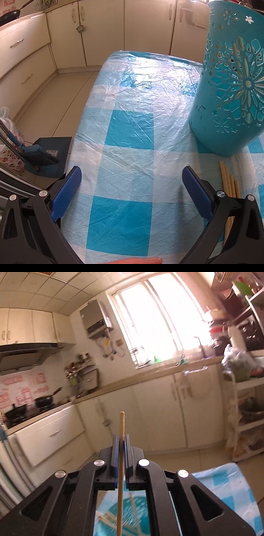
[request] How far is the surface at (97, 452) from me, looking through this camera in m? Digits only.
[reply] 1.451
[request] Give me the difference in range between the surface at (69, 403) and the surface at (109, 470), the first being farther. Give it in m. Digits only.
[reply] 1.189
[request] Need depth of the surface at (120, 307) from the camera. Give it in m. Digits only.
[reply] 1.403
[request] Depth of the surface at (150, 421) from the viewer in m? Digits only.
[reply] 1.081
